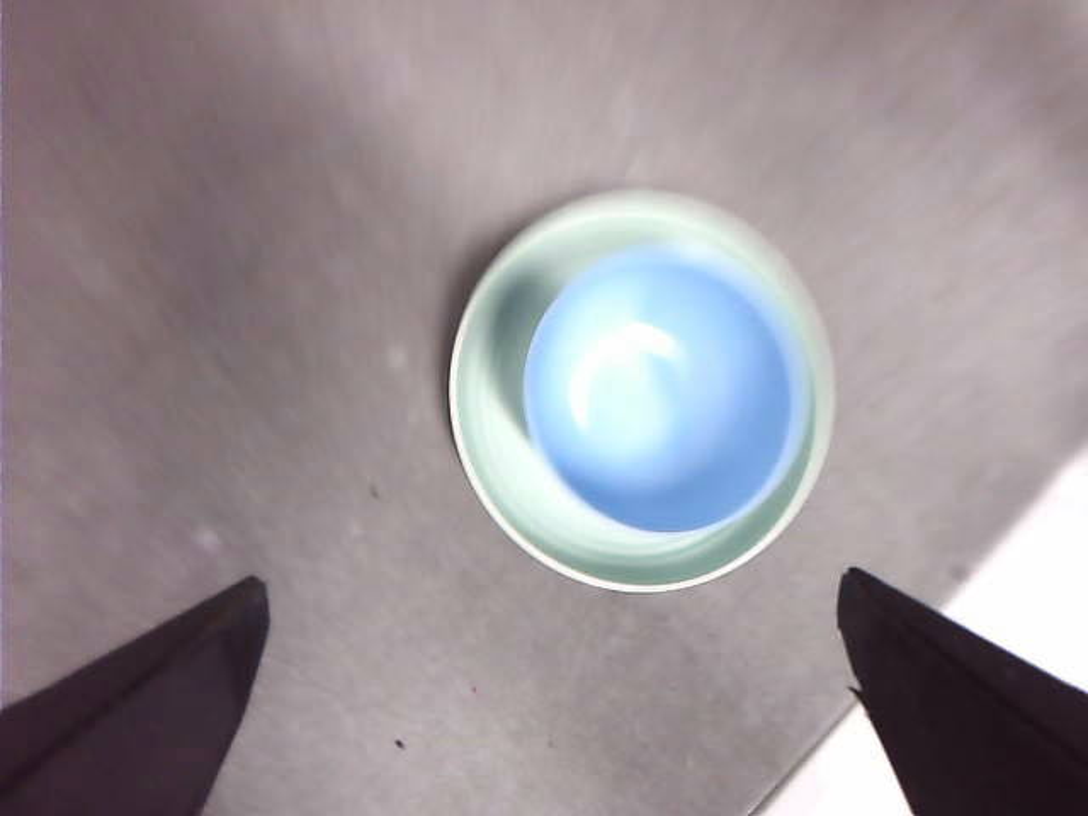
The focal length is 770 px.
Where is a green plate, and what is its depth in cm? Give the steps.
Position in the image: (556, 527)
Edge pixels: (642, 191), (642, 590)
Size in pixels = 590 − 191 = 399 px
Real size ≈ 22.2 cm
Distance = focal length × real size ÷ size in pixels = 770 × 22.2 ÷ 399 = 42.8 cm
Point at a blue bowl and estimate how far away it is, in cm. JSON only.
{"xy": [670, 398], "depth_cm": 41.8}
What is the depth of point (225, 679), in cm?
10.8
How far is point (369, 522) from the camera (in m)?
0.39
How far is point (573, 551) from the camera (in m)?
0.40
